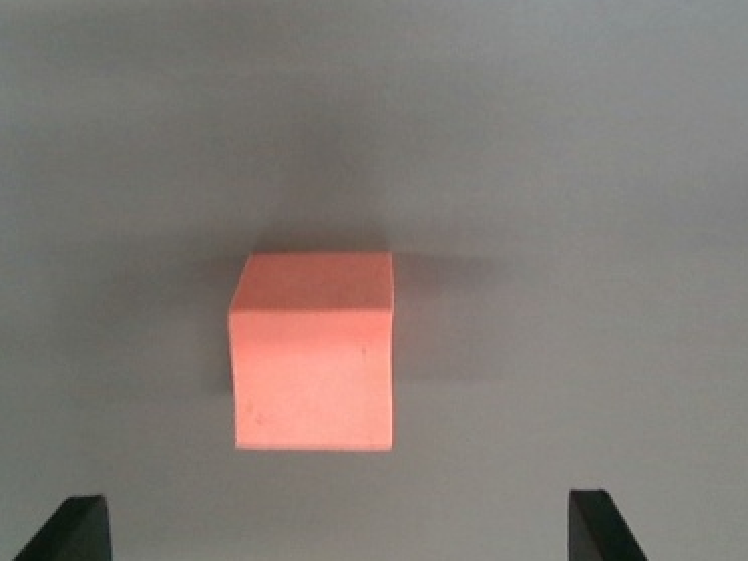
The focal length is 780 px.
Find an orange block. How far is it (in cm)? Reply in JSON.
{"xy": [312, 314], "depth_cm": 28.1}
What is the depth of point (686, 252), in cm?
34.0
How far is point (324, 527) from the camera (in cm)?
38.6
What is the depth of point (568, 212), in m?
0.334
